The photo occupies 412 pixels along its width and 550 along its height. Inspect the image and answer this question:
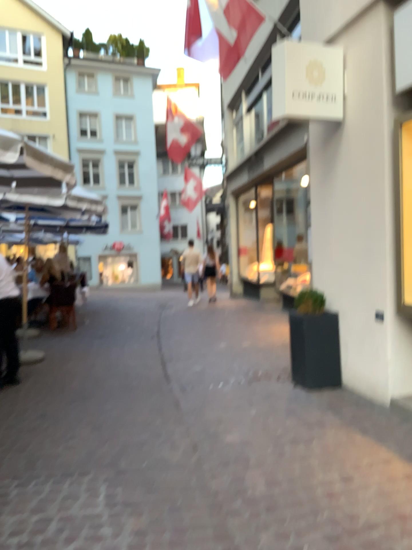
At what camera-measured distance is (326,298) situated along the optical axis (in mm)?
4664

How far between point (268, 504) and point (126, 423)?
150cm

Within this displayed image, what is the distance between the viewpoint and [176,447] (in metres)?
3.16

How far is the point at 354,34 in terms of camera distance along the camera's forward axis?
389 cm

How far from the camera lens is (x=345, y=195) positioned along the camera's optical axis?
411 centimetres

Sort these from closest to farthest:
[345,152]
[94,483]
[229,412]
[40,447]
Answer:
[94,483]
[40,447]
[229,412]
[345,152]

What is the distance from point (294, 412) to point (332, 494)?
121 cm

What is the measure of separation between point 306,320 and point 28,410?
258 centimetres

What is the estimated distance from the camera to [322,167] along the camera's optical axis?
4.52 meters

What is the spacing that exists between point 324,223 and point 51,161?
8.72 feet

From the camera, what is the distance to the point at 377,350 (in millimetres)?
3725

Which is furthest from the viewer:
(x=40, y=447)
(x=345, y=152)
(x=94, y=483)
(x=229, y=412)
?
(x=345, y=152)

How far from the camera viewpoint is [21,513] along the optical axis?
2.37 meters

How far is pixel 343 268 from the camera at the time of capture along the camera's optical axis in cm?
424

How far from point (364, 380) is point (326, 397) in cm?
36

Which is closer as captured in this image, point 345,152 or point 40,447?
point 40,447

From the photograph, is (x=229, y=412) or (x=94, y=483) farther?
(x=229, y=412)

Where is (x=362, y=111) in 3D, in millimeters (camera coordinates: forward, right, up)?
(3746, 1276, 1271)

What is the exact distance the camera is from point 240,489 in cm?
259

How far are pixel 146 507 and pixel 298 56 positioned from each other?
3.47 m

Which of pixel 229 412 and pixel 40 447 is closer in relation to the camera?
pixel 40 447

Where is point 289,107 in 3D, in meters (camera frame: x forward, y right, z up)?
(3.84, 0.70, 1.34)

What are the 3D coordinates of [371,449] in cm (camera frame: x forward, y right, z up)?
(295, 106, -115)
